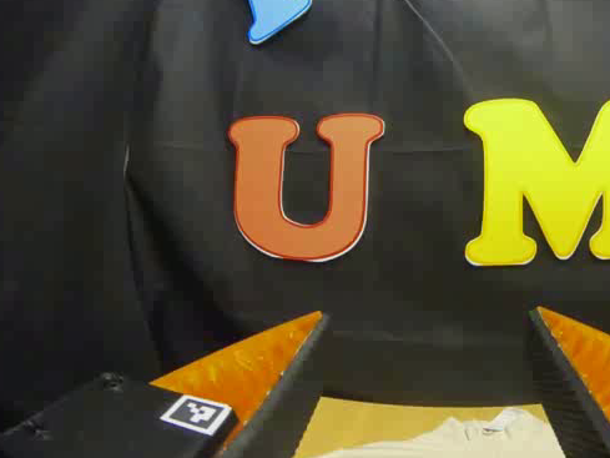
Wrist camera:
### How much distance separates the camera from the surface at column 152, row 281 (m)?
about 0.879 metres

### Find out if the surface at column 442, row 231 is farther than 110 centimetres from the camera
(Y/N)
N

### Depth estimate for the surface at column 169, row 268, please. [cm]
about 86.3 centimetres

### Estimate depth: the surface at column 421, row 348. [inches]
about 25.4 inches

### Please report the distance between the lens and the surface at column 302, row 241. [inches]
about 28.5 inches

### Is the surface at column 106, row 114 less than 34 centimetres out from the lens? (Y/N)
N

